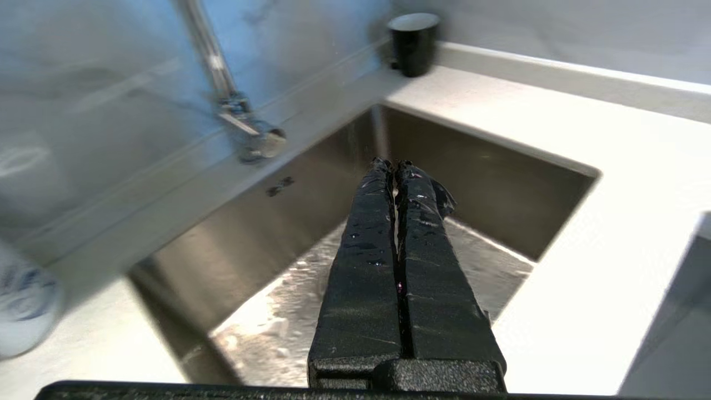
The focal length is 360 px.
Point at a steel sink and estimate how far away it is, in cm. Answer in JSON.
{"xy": [339, 183], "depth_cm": 69.5}
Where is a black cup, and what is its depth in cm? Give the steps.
Location: (413, 41)
Opposite edges: (392, 49), (436, 41)
Span in the image = √((436 - 392)² + (49 - 41)²) = 45 px
Physical span ≈ 8.2 cm
Depth = focal length × physical span / span in the image = 360 × 8.2 / 45 = 65.6 cm
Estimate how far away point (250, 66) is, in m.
0.59
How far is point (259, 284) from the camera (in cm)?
65.2
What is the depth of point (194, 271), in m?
0.55
